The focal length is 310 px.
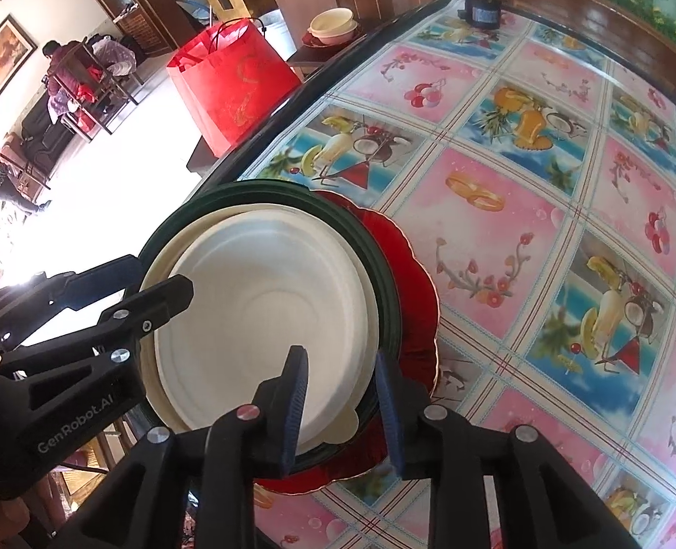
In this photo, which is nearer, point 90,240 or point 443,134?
point 443,134

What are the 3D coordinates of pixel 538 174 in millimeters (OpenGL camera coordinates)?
(178, 90, -218)

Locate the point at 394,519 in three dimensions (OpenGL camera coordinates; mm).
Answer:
(39, -170, -158)

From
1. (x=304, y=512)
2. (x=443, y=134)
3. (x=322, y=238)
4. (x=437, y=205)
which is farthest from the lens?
(x=443, y=134)

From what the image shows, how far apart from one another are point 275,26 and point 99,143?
2.090 m

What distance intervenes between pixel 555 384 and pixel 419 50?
0.402 metres

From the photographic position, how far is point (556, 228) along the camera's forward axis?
20.0 centimetres

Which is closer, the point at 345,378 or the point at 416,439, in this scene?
the point at 416,439

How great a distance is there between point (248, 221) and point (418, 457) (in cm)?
14.1

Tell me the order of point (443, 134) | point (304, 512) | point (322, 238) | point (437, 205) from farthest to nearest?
point (443, 134) > point (437, 205) > point (304, 512) > point (322, 238)

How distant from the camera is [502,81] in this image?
0.862ft

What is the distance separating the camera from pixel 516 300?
0.193 metres

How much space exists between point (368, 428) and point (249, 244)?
120mm

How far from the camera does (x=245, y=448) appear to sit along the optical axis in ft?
0.220

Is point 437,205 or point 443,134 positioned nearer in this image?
point 437,205

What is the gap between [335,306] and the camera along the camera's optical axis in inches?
5.87

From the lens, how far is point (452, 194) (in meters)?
0.232

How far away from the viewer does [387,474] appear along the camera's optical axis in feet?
0.569

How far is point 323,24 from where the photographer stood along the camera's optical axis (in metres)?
0.732

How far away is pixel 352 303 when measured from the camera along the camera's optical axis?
0.453 feet

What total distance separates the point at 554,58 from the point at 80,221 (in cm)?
261.3

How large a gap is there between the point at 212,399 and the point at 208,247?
0.293 ft

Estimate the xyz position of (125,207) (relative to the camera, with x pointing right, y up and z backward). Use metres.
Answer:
(-1.292, 0.407, -1.496)
